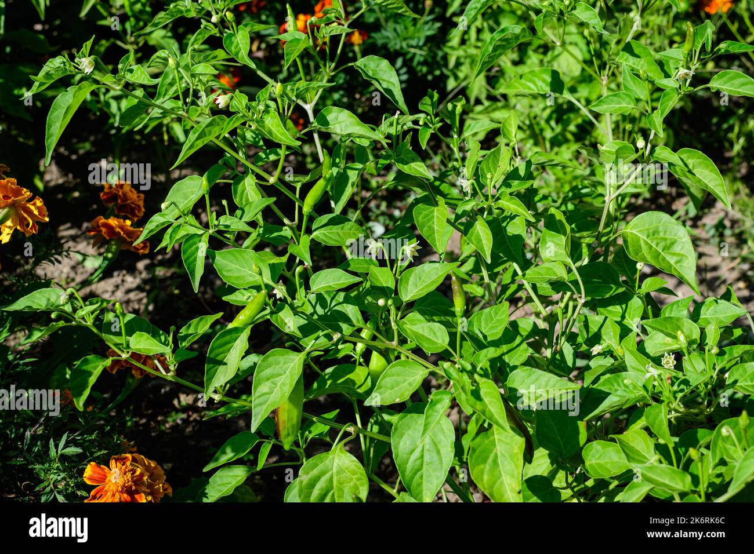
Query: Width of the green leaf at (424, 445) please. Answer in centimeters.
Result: approx. 3.6 centimeters
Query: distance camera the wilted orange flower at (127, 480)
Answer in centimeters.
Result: approx. 68.2 centimeters
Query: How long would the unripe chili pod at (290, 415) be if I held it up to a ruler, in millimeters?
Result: approx. 46 millimeters
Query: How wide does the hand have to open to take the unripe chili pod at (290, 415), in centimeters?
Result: approx. 1.6 centimeters
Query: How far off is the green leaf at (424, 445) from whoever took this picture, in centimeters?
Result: approx. 58.7 centimeters
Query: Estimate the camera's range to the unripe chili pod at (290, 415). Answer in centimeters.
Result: approx. 61.4 centimeters
